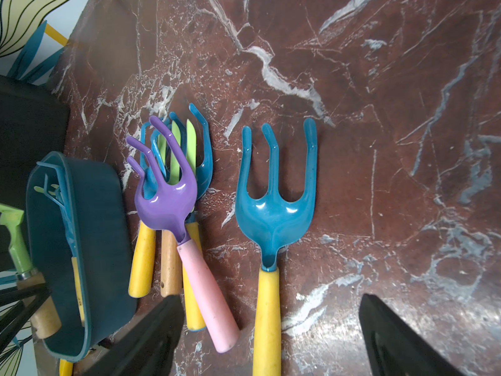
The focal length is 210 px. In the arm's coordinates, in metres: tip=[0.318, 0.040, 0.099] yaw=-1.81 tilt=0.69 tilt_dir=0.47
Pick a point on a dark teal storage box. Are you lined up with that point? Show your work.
Dark teal storage box: at (104, 256)
Going straight down, the gripper lands at: (323, 254)
Gap right in the image ≈ -0.267 m
Gap up in the image ≈ -0.028 m
Image right, in the arm's axes = (cos(yaw), sin(yaw)) = (cos(-1.81), sin(-1.81)) = (-0.237, -0.972)
Image up, in the arm's axes = (-sin(yaw), cos(yaw)) = (0.972, -0.237)
Move = gap right × image right + gap up × image up = -0.267 × (-0.237, -0.972) + (-0.028) × (0.972, -0.237) = (0.036, 0.266) m
New position = tip + move = (0.318, 0.040) + (0.036, 0.266) = (0.354, 0.306) m
Length of the move = √(0.036² + 0.266²) = 0.268 m
Lined up (within 0.02 m)? 0.268 ≥ 0.02, so no
